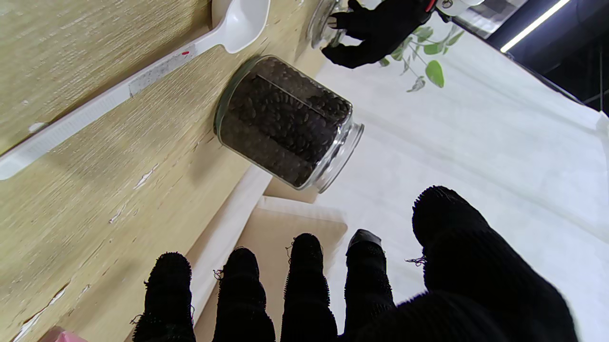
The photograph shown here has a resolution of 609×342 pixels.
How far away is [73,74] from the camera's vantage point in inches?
4.26

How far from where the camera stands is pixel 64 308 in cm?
20.7

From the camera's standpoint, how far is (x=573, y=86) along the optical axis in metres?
3.110

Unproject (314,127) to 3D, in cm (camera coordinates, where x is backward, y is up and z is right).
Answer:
(-25.6, 4.2, 1.4)

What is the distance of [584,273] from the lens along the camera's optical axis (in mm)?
664

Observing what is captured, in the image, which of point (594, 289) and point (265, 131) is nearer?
point (265, 131)

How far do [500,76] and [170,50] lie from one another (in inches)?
48.85

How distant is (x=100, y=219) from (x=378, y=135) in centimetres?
69.0

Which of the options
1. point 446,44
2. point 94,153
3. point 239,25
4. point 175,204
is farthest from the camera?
point 446,44

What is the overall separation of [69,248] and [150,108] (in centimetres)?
10.8

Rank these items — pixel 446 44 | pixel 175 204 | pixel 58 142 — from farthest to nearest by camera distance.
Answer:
pixel 446 44 > pixel 175 204 > pixel 58 142

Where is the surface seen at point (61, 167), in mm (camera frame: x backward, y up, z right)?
(-130, 2, -120)

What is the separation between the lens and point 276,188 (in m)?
0.629

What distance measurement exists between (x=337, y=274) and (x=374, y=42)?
1.469 feet

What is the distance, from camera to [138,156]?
18.6cm

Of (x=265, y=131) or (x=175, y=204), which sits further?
(x=175, y=204)

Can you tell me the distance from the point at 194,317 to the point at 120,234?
349mm

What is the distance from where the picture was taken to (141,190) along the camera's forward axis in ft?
0.713

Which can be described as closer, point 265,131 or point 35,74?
point 35,74

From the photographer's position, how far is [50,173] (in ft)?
0.411

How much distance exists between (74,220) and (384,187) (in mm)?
626

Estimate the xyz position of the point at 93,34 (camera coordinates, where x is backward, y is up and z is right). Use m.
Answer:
(-0.107, 0.056, -0.086)

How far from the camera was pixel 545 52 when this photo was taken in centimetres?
334.9
